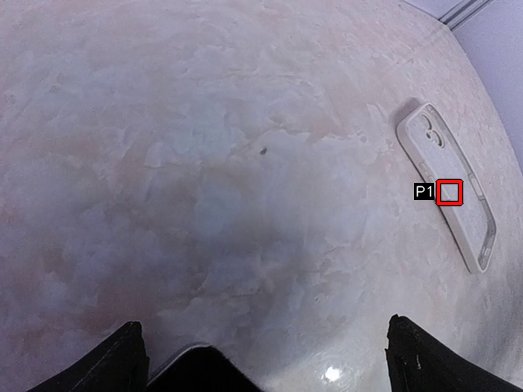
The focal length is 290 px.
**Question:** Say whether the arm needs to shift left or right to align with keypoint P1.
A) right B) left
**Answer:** A

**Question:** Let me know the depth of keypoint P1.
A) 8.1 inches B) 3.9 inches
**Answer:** A

